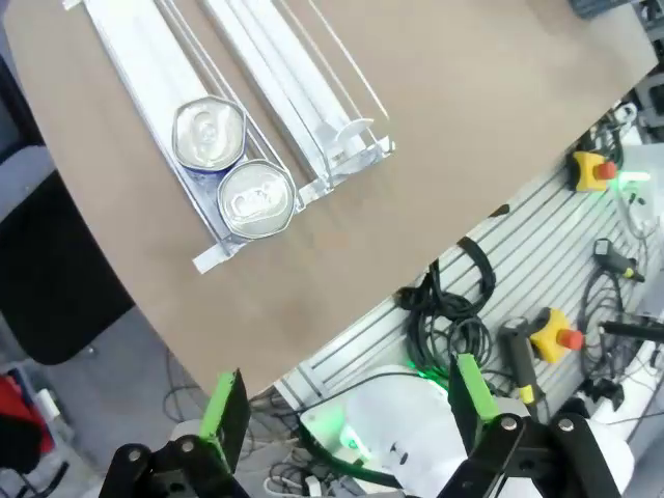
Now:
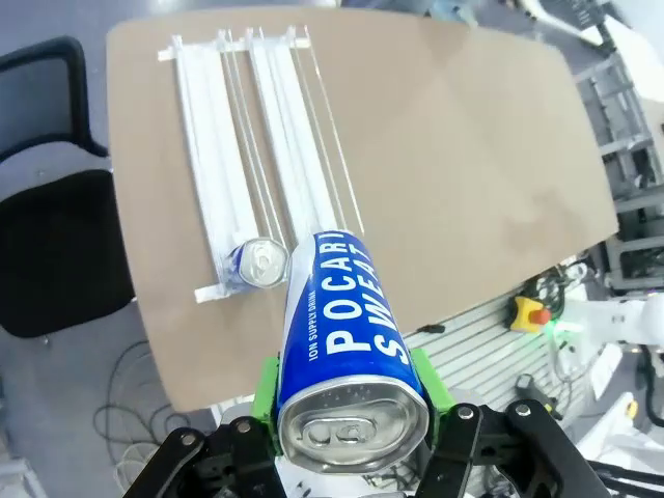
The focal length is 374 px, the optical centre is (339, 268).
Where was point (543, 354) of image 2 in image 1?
[612, 212]
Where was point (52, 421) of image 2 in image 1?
[125, 426]
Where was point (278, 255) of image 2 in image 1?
[276, 179]
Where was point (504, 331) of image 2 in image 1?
[570, 194]
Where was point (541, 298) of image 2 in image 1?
[597, 149]
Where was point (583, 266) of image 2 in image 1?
[631, 106]
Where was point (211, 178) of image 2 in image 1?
[167, 113]
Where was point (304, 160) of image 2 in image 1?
[280, 48]
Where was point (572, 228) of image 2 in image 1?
[614, 65]
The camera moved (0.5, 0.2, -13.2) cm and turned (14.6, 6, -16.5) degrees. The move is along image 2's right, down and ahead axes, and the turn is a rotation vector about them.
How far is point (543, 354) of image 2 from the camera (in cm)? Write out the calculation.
Match in image 1: (612, 212)
Lens distortion: too large to triangulate
Depth by eye: about 91.7 cm
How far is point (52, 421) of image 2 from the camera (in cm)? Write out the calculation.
Match in image 1: (125, 426)
Lens distortion: too large to triangulate
Depth by eye: about 106.1 cm
